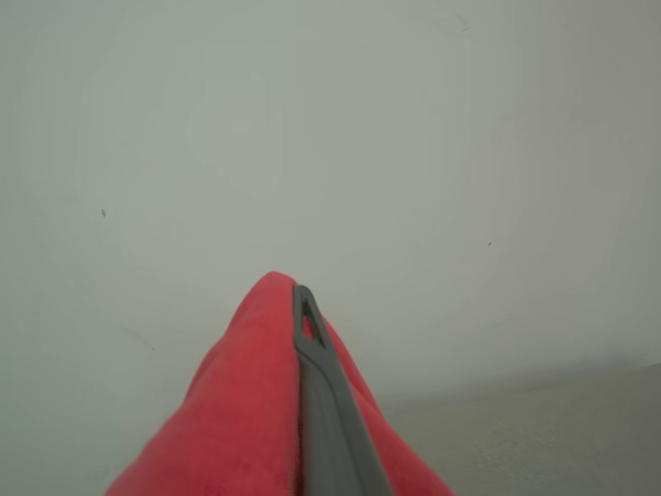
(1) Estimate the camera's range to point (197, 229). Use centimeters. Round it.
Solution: Around 39 centimeters.
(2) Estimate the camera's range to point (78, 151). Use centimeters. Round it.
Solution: Around 33 centimeters.
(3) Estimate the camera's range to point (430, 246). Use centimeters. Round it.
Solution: Around 49 centimeters.
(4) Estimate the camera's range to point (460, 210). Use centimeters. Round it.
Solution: Around 48 centimeters.
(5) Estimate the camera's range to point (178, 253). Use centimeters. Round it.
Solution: Around 39 centimeters.
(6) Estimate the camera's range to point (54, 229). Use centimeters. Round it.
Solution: Around 34 centimeters.
